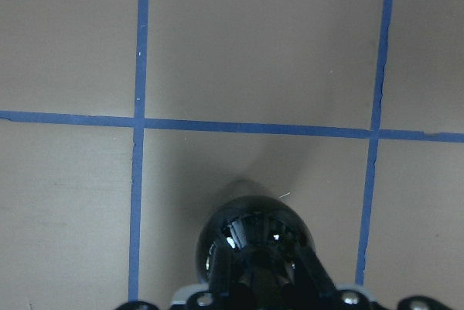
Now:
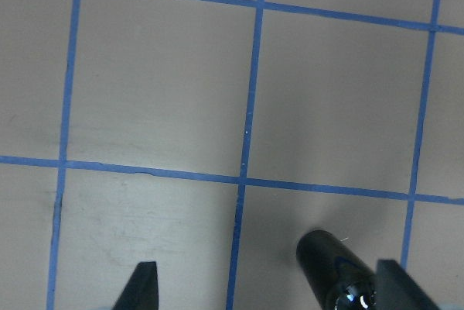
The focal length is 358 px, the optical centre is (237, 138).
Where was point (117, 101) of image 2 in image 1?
out of view
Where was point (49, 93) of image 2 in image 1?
out of view
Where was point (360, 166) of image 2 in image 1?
[301, 94]
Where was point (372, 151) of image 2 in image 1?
[317, 73]
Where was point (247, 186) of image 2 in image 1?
[146, 129]
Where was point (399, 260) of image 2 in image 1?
[360, 219]
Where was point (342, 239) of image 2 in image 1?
[282, 195]
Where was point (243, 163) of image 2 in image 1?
[138, 99]
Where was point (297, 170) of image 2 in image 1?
[214, 104]
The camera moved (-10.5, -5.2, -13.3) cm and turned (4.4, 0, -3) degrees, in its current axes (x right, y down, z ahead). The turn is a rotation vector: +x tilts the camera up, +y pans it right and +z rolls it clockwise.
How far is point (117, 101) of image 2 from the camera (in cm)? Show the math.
In image 1: out of view, so can't triangulate
Estimated depth ≈ 47.4 cm
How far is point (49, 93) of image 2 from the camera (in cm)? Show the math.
In image 1: out of view, so can't triangulate
Estimated depth ≈ 46.8 cm
